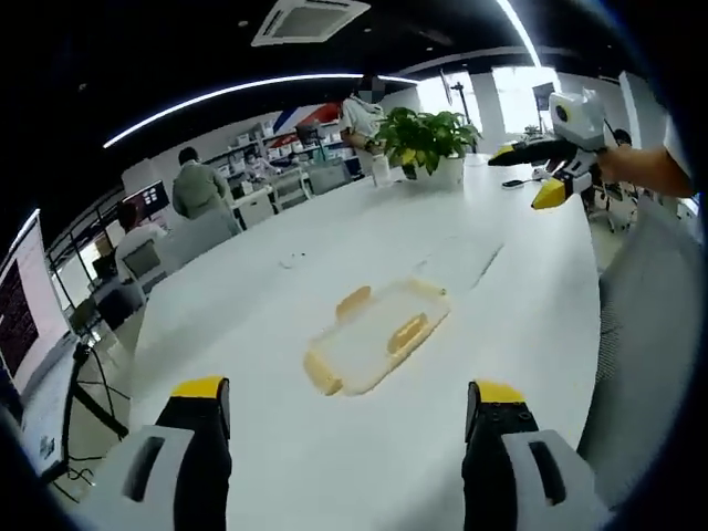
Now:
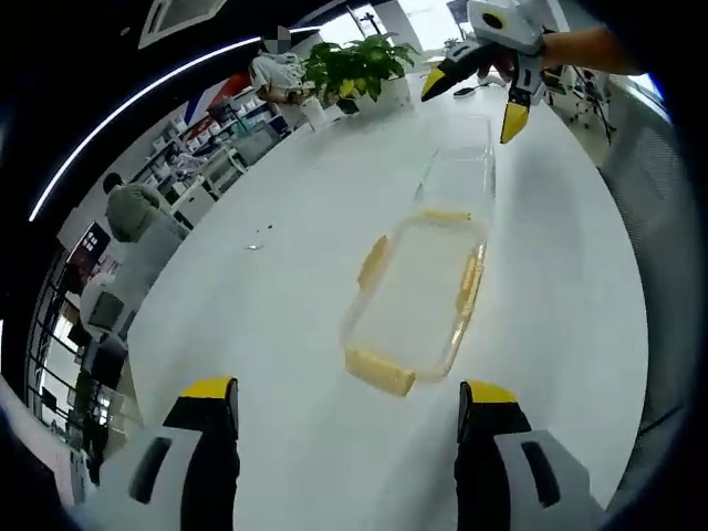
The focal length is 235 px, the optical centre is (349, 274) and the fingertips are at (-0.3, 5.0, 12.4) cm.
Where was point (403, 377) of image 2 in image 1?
[332, 380]
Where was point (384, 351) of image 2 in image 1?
[331, 361]
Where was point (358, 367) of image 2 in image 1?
[309, 366]
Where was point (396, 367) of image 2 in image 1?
[331, 372]
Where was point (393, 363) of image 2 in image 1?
[331, 369]
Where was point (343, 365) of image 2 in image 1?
[302, 362]
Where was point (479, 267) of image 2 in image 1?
[427, 328]
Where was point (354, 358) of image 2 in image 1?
[309, 359]
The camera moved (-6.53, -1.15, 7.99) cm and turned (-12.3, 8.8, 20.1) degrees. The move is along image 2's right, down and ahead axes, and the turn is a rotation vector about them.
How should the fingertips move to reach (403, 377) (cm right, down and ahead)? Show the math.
In image 1: (332, 380)
Lens distortion: small
Without the rotation = (332, 380) rotated by (12.3, -8.8, -20.1) degrees = (325, 331)
Parallax in x = 325 - 403 = -78 px
Pixels from centre = 325 - 349 = -24 px
Depth = (focal length * move right - pixels from centre * move ahead) / parallax = (235 * (-6.53) - (-24) * 7.99) / (-78) = (-1534.55 - (-191.76)) / (-78) = -1342.79 / (-78) = 17.2 cm
Right of the camera ~ 4.3 cm
Down from the camera ~ 8.3 cm
From the fingertips = (right, down, depth) - fingertips = (4.3, 8.3, 17.2) - (-0.3, 5.0, 12.4) = (4.6, 3.3, 4.8) cm
Would closing now pinch that exact spot? no
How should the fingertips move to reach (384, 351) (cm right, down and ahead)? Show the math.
In image 1: (331, 361)
Lens distortion: small
Without the rotation = (331, 361) rotated by (12.3, -8.8, -20.1) degrees = (318, 316)
Parallax in x = 318 - 384 = -66 px
Pixels from centre = 318 - 349 = -31 px
Depth = (focal length * move right - pixels from centre * move ahead) / parallax = (235 * (-6.53) - (-31) * 7.99) / (-66) = (-1534.55 - (-247.69)) / (-66) = -1286.86 / (-66) = 19.5 cm
Right of the camera ~ 3.0 cm
Down from the camera ~ 6.6 cm
From the fingertips = (right, down, depth) - fingertips = (3.0, 6.6, 19.5) - (-0.3, 5.0, 12.4) = (3.3, 1.6, 7.1) cm
Would closing now pinch that exact spot? no
